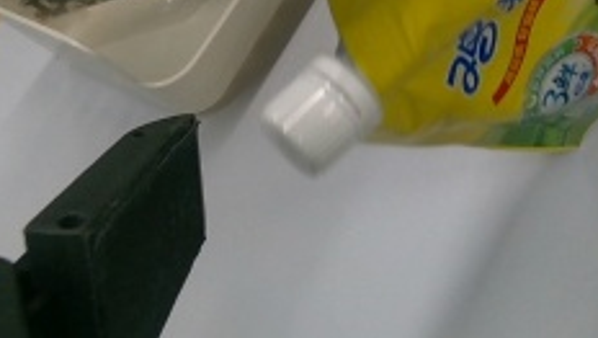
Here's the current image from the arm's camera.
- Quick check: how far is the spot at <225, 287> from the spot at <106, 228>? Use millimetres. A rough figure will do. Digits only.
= 215
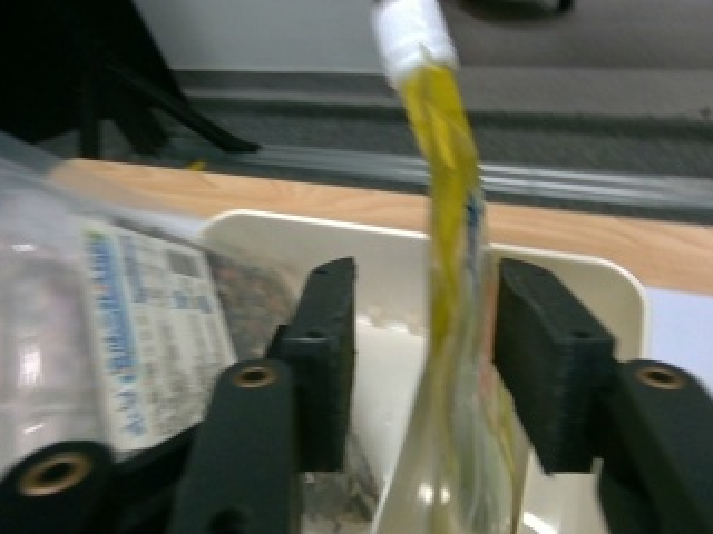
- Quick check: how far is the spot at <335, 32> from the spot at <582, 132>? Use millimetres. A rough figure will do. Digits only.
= 727
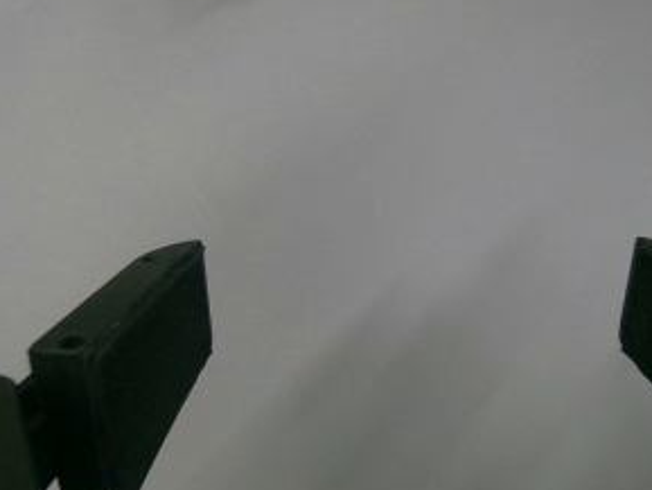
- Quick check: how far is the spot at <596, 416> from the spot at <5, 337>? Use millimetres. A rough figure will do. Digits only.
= 177
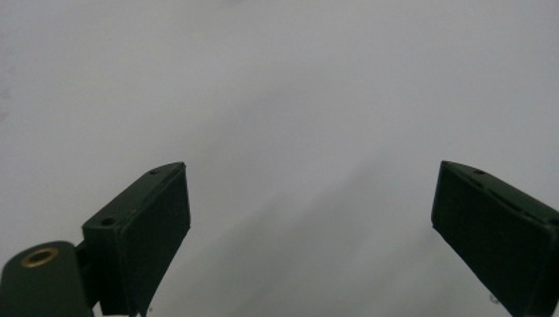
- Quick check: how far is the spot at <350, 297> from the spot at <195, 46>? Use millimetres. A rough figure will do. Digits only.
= 176
